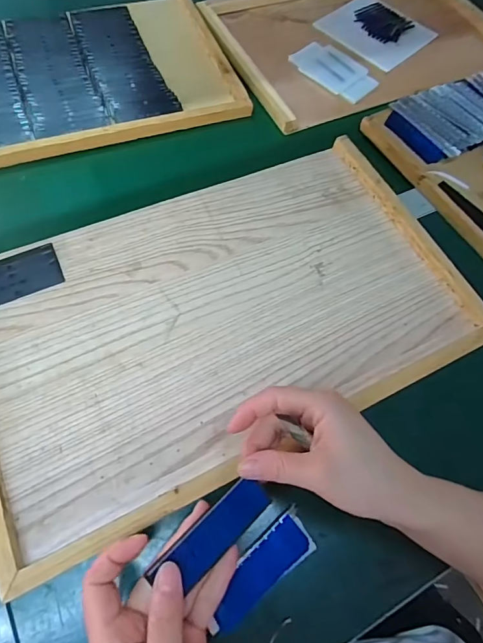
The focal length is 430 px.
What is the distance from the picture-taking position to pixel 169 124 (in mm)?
533

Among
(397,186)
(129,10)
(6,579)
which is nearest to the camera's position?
(6,579)

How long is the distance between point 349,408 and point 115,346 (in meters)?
0.226

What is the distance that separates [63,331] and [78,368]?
41mm

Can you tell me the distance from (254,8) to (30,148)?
17.73 inches

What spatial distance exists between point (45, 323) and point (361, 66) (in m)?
0.579

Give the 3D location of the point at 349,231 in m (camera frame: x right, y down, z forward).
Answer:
(0.127, -0.108, 0.504)

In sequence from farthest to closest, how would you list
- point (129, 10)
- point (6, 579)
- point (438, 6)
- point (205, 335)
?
1. point (438, 6)
2. point (129, 10)
3. point (205, 335)
4. point (6, 579)

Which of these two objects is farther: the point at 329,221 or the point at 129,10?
the point at 129,10

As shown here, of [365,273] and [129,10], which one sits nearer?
[365,273]

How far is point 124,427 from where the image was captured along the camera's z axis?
0.396m

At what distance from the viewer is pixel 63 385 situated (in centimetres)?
40.1

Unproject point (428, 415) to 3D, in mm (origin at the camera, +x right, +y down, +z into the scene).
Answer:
(180, 89, 436)

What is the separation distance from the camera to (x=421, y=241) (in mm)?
491

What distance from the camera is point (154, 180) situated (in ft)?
1.757

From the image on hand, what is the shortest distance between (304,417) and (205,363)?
13.8cm

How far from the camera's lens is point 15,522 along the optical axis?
1.178ft

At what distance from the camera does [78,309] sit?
16.89 inches

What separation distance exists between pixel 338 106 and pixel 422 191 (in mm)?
178

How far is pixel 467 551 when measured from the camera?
1.072ft

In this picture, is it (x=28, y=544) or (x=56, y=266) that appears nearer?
(x=28, y=544)

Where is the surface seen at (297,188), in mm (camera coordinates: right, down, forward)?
(69, -166, 523)

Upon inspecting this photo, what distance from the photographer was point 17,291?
0.426m
